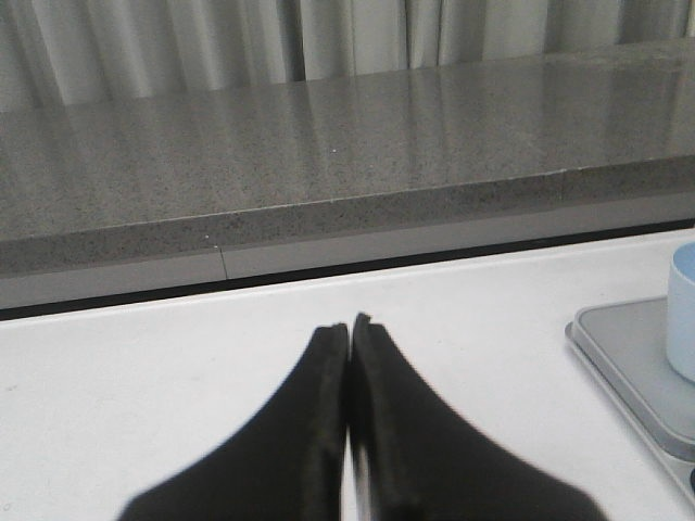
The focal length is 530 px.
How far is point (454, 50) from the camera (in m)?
1.114
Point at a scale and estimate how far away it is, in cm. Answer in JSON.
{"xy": [619, 339], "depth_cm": 40.7}
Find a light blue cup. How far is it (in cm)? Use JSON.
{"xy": [679, 335], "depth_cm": 35.5}
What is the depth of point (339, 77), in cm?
109.5
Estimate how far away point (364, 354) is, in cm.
10.3
